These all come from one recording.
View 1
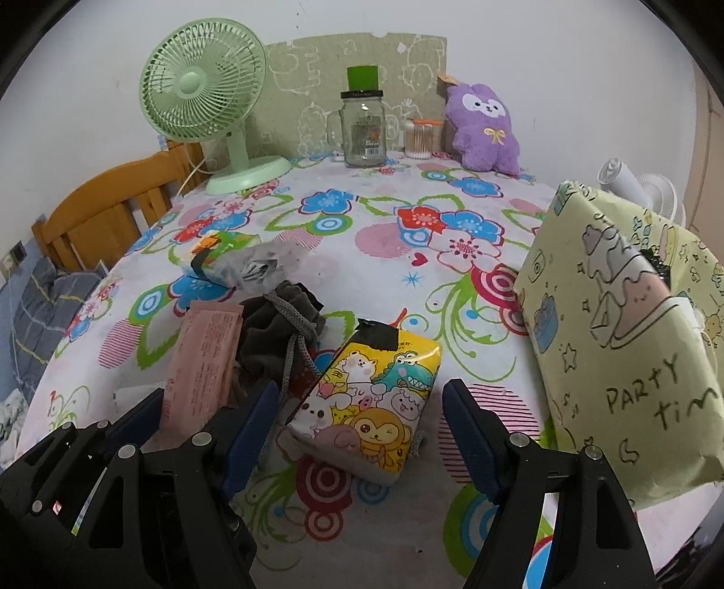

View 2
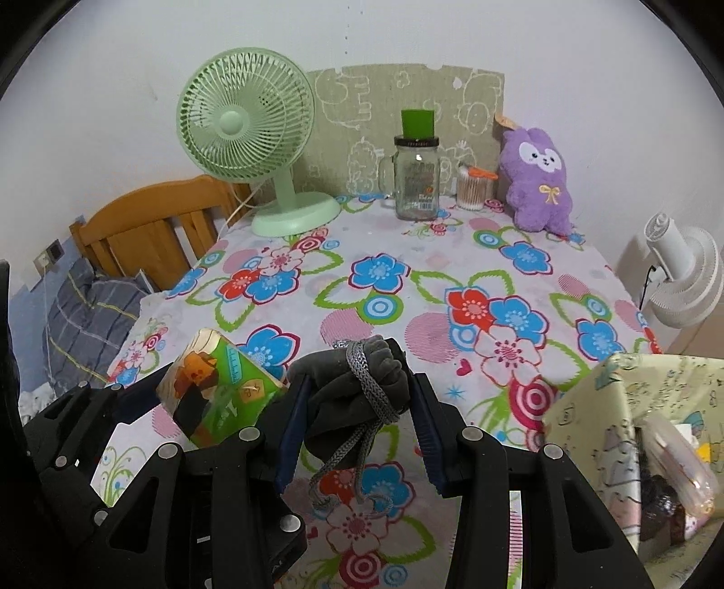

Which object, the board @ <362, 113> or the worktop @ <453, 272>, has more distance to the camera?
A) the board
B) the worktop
A)
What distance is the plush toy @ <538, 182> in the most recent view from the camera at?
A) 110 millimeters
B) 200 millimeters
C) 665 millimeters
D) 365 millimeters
D)
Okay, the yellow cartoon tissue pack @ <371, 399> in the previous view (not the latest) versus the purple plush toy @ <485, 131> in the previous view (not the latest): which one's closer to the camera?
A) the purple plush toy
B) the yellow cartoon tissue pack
B)
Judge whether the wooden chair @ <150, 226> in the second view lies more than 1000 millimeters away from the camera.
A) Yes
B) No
B)
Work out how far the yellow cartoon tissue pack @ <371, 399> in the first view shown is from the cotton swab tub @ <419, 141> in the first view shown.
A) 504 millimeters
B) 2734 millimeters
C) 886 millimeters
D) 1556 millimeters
A)
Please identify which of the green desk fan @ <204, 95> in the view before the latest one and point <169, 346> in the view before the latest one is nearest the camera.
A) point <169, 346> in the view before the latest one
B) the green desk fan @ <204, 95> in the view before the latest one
A)
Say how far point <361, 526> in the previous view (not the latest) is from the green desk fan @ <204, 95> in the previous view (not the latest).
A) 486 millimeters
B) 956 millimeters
A)
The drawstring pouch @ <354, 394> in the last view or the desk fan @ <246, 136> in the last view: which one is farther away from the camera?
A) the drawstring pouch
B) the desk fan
B)
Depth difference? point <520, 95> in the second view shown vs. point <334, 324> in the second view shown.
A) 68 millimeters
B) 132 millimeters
A)
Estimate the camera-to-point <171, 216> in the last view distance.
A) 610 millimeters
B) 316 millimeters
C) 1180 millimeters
A)
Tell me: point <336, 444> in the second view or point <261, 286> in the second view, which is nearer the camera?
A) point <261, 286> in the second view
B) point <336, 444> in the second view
B)
